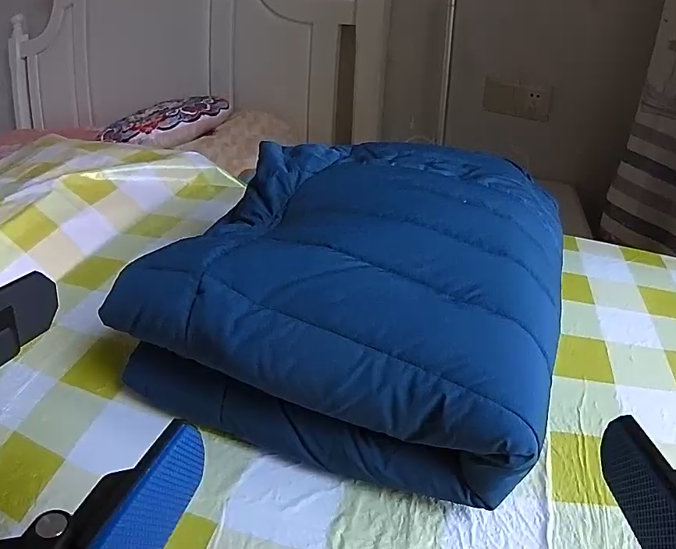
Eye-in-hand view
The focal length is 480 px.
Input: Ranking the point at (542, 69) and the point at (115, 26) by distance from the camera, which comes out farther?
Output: the point at (115, 26)
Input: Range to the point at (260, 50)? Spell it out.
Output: forty-seven inches
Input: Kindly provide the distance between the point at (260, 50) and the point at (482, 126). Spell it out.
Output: twenty-five inches
